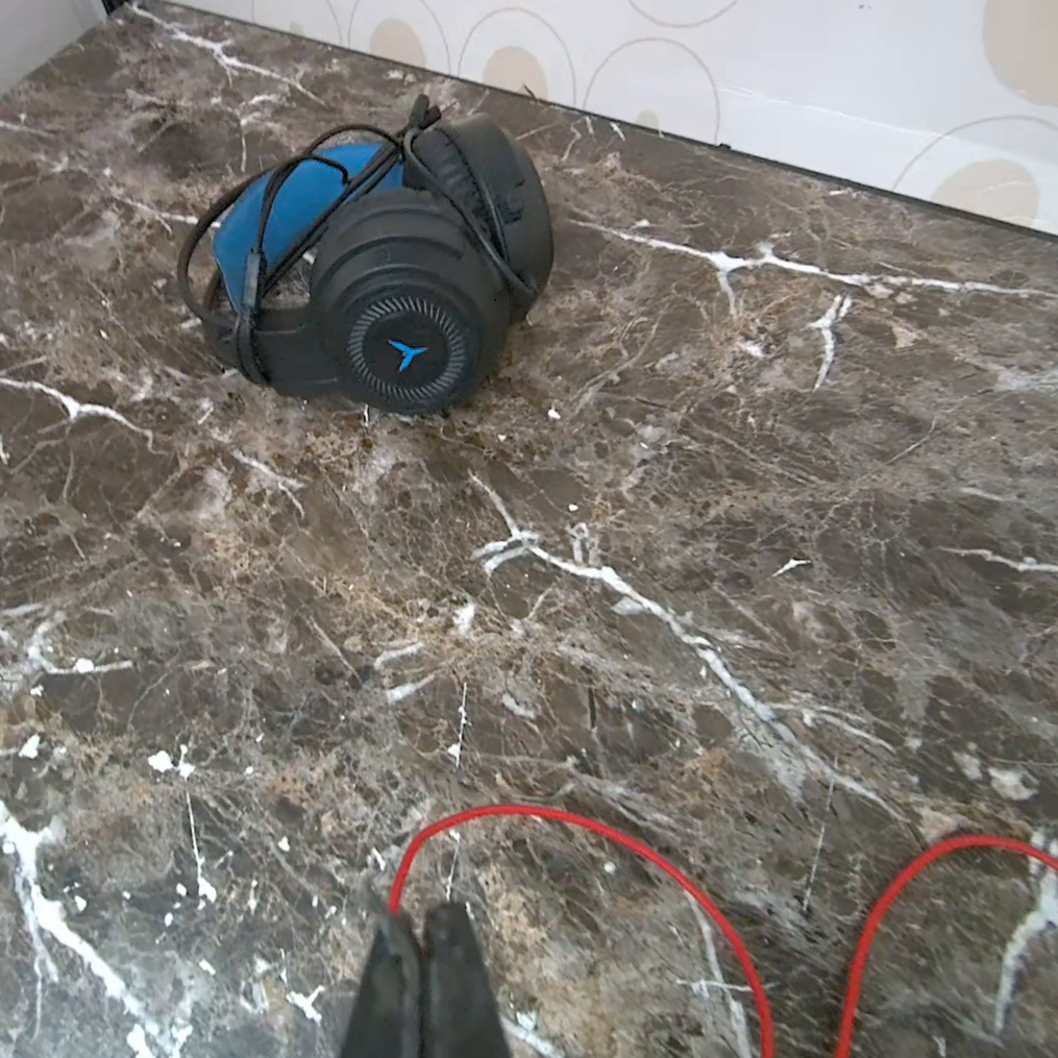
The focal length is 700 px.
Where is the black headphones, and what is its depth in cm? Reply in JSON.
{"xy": [422, 243], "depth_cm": 30.8}
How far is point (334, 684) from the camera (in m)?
0.32
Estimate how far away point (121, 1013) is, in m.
0.26
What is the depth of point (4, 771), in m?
0.31
